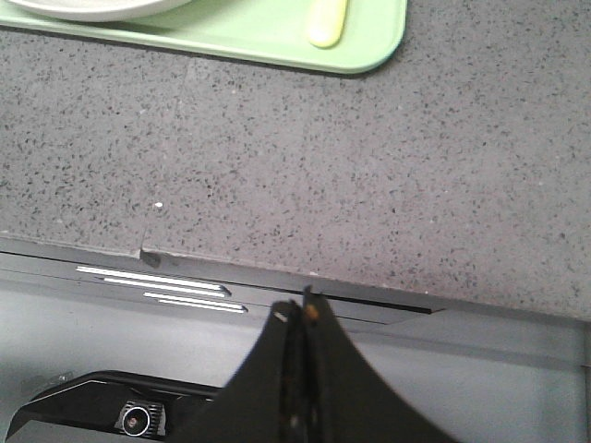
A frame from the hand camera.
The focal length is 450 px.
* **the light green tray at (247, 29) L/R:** Left
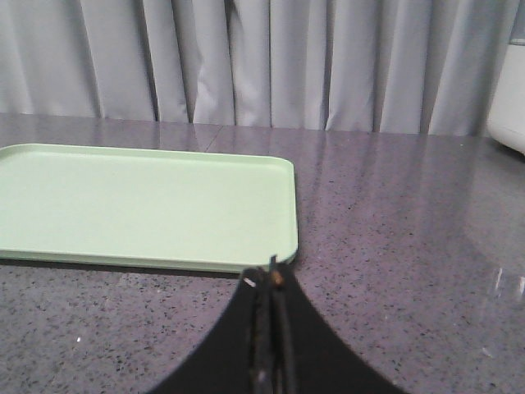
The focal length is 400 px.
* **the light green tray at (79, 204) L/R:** Left
